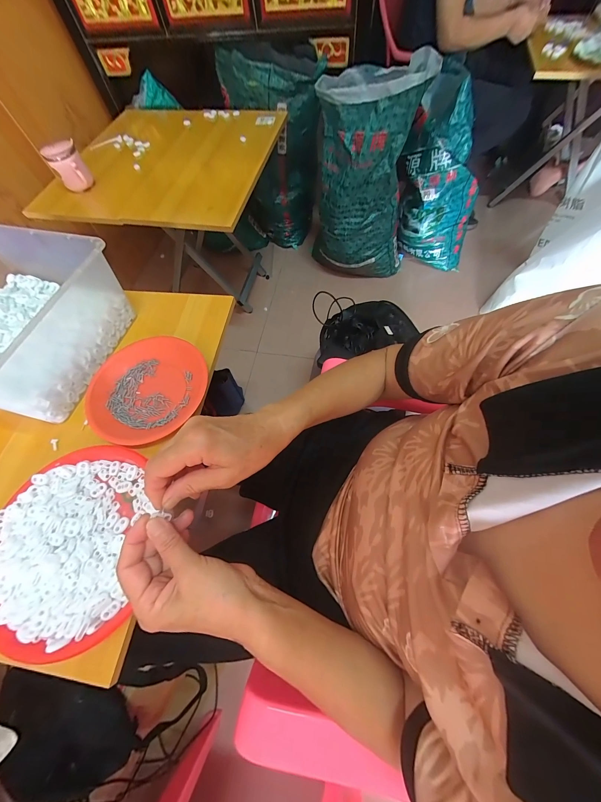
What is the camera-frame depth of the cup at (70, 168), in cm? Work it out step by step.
Edges: (54, 143), (82, 192)
Real size parallel to the image plane ≈ 14.7 cm
Size in pixels = sqrt((82 - 54)^2 + (192 - 143)^2) = 56 px
Focal length ≈ 280 px
Distance = focal length * real size / size in pixels = 280 * 14.7 / 56 = 73.5 cm
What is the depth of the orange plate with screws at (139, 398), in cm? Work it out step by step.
Edges: (86, 391), (206, 391)
Real size parallel to the image plane ≈ 20.3 cm
Size in pixels = 206 - 86 = 120 px
Distance = focal length * real size / size in pixels = 280 * 20.3 / 120 = 47.4 cm
